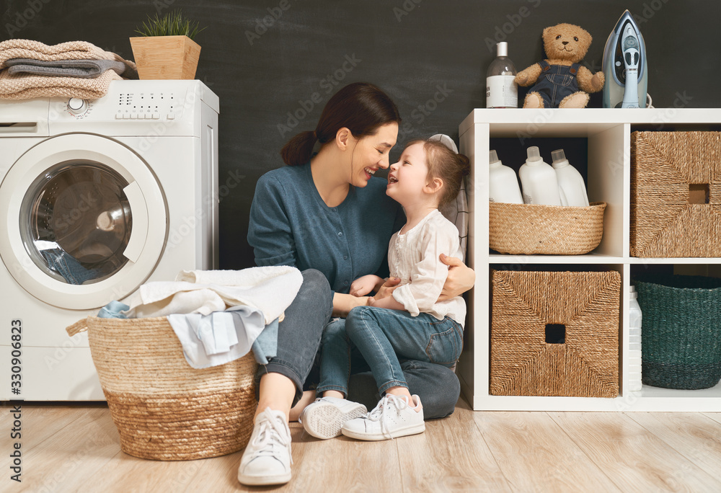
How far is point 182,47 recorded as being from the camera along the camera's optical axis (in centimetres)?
161

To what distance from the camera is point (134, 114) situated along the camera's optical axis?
59.4 inches

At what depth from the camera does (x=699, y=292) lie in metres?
1.49

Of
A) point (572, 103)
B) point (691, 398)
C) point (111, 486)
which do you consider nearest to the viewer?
point (111, 486)

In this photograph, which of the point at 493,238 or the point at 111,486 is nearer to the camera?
the point at 111,486

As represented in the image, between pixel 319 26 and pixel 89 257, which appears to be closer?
pixel 89 257

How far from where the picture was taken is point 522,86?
1.86 metres

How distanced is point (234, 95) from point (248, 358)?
42.0 inches

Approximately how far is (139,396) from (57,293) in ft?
1.87

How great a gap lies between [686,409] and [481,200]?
81cm

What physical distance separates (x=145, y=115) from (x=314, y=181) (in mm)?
508

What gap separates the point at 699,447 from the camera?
1.21 m

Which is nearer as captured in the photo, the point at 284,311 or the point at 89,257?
the point at 284,311

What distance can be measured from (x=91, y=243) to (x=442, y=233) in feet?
3.32

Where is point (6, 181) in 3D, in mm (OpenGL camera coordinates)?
(-989, 180, -1500)

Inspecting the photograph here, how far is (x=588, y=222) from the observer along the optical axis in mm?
1509

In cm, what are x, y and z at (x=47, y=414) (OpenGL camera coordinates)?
(-87, -46, -149)

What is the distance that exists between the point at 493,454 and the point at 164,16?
1.74 m

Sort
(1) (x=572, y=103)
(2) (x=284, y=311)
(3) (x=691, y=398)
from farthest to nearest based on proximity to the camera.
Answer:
(1) (x=572, y=103), (3) (x=691, y=398), (2) (x=284, y=311)

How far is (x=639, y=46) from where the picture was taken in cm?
164

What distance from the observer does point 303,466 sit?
111 centimetres

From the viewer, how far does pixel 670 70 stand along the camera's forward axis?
1.86 m

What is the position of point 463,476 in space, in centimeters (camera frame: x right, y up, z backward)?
(20, -45, -106)
